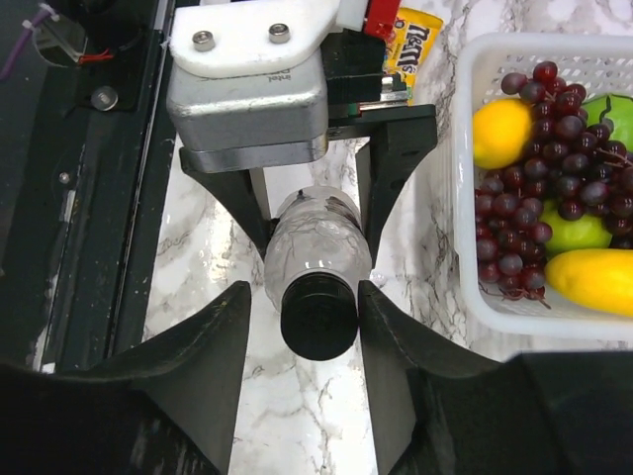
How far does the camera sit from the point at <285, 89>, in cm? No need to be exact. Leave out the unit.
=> 10
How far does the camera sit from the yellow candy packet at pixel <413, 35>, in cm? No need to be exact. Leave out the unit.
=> 44
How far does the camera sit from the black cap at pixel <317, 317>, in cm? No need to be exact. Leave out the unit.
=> 14
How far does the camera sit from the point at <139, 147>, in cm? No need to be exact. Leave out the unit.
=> 44
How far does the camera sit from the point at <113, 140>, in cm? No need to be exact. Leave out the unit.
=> 44
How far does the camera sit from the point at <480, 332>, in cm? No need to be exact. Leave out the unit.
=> 40
